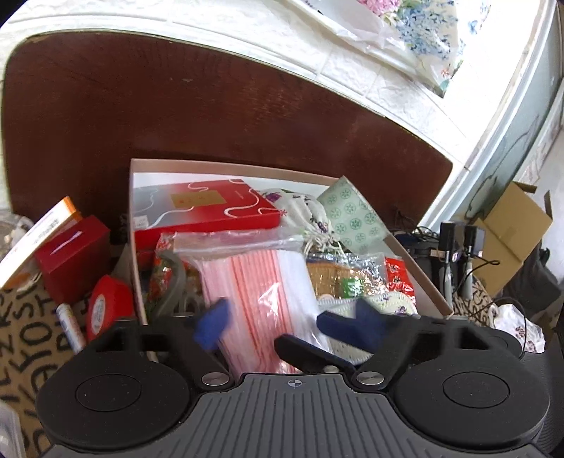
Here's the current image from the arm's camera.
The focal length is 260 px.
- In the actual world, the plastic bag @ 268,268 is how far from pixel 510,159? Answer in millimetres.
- about 1417mm
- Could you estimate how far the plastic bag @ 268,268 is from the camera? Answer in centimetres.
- about 18.7cm
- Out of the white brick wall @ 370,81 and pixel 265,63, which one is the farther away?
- the white brick wall @ 370,81
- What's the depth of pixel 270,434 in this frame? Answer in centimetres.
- about 4.3cm
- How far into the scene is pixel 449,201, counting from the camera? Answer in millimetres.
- about 807mm
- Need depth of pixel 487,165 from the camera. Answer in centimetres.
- about 79.6cm
